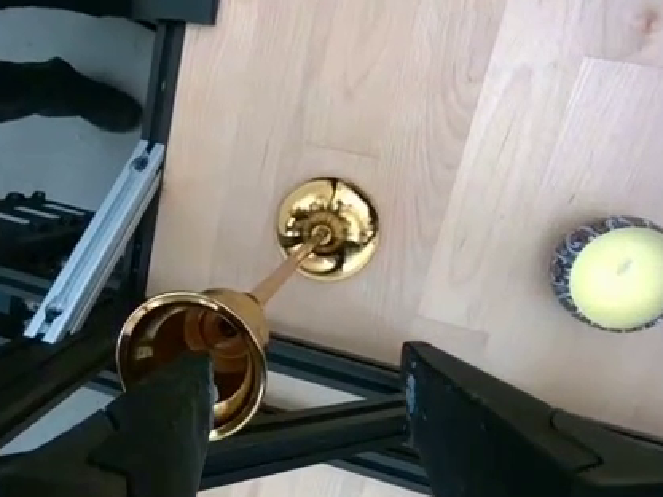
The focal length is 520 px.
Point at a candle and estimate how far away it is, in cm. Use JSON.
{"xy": [623, 263], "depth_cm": 26.8}
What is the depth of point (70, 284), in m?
0.303
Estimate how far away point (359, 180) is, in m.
0.327
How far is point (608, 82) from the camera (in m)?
0.282
